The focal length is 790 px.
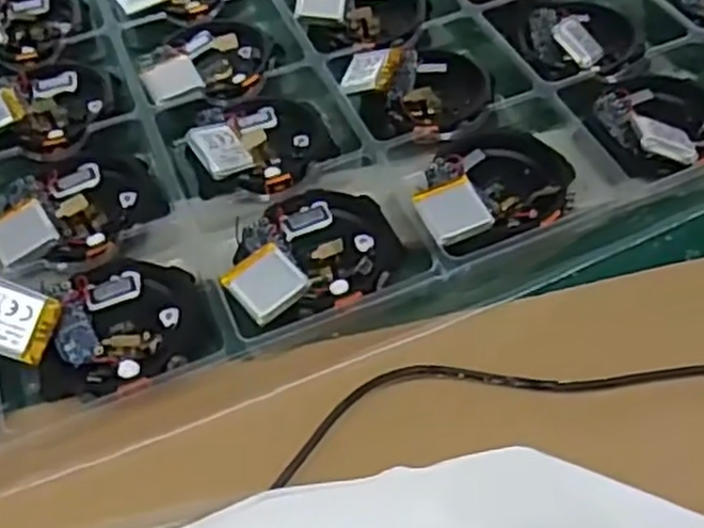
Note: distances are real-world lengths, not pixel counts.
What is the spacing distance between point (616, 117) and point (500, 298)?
0.086m

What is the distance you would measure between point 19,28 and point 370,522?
0.896 feet

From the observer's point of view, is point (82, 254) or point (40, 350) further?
point (82, 254)

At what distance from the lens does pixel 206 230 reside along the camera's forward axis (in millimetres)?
290

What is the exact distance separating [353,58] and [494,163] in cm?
7.7

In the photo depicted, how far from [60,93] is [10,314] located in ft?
0.415

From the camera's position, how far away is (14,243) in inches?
10.77

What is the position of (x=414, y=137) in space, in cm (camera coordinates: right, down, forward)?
(2.4, -4.8, 29.8)

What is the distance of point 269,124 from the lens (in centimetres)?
31.6

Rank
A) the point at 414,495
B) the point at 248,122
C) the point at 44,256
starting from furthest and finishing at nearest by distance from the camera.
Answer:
the point at 248,122
the point at 44,256
the point at 414,495

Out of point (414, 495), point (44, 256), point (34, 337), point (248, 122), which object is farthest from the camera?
point (248, 122)

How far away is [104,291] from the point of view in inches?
10.52

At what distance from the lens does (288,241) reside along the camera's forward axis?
278 mm

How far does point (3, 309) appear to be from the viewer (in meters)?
0.245

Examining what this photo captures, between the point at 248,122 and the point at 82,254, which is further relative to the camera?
the point at 248,122

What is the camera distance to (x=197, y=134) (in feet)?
0.950

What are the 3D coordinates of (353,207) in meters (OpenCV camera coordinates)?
(0.001, -0.020, 0.284)

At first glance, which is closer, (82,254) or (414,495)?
(414,495)

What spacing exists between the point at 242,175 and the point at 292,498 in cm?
12.6

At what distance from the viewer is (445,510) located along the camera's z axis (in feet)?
0.708

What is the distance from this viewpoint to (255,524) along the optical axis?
217 millimetres

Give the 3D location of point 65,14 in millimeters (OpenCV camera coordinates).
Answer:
(-132, -115, 370)

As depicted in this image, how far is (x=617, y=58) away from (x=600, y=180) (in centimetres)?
6.4
